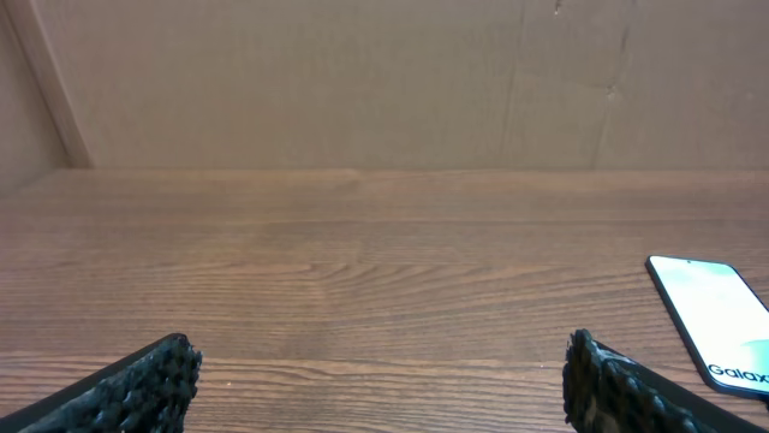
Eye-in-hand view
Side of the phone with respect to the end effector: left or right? right
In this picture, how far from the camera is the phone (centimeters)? 32
